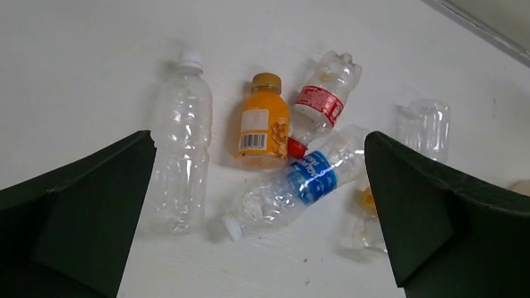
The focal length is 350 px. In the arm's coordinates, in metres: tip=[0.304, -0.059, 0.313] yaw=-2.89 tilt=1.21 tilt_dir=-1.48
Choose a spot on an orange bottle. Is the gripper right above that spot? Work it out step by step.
Orange bottle: pixel (262, 148)
Where the gripper would land: (174, 180)
Error right in the picture ≈ 0.088 m
Error up in the picture ≈ 0.033 m
Picture right, in the arm's axes = (cos(yaw), sin(yaw)) = (cos(-2.89), sin(-2.89)) = (-0.969, -0.249)
Picture up, in the arm's axes = (-sin(yaw), cos(yaw)) = (0.249, -0.969)
Move = error right × picture right + error up × picture up = 0.088 × (-0.969, -0.249) + 0.033 × (0.249, -0.969) = (-0.077, -0.054) m
Target = tip + move = (0.304, -0.059) + (-0.077, -0.054) = (0.227, -0.113) m
Distance to move = √((-0.077)² + (-0.054)²) = 0.094 m
Lined up (within 0.02 m)? 0.094 ≥ 0.02, so no
